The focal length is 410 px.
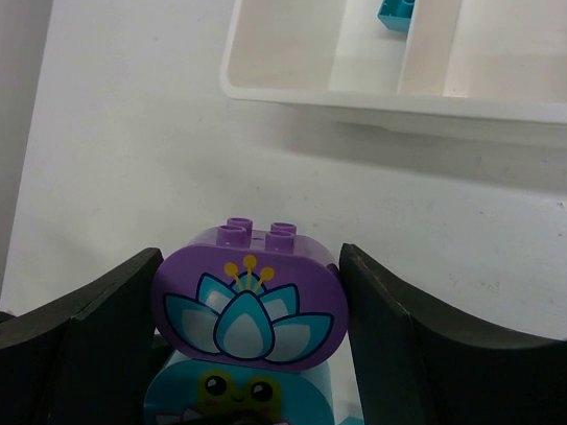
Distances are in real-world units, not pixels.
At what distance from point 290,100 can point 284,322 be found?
109mm

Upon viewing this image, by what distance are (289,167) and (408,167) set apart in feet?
0.29

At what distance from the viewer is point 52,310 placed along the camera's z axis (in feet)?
0.29

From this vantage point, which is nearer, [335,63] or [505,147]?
[505,147]

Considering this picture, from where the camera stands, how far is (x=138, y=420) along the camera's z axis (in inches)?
4.94

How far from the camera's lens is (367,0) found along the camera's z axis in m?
0.27

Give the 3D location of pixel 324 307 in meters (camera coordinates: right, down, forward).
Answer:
(0.012, 0.028, 0.124)

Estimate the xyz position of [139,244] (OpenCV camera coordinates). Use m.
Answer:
(-0.141, 0.032, 0.399)

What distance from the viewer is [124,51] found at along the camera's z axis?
432 mm

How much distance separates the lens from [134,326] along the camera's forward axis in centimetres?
11.3

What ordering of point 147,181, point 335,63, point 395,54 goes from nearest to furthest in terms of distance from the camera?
point 395,54 → point 335,63 → point 147,181

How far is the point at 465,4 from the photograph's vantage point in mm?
235

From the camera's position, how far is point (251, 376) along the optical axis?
0.13 meters

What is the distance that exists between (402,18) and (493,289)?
0.16 metres

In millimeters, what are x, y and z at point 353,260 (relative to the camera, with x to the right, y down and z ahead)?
(21, 15, 127)

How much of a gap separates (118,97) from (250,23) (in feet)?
0.88

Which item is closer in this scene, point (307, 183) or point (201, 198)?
point (307, 183)

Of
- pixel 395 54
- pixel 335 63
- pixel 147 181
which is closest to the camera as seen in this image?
pixel 395 54

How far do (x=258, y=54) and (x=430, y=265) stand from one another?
15.7 centimetres

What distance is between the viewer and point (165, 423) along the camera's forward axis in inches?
5.29

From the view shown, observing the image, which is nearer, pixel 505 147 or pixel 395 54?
pixel 505 147

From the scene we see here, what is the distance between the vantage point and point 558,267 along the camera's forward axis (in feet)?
0.69

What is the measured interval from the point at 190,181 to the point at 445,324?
1.014ft
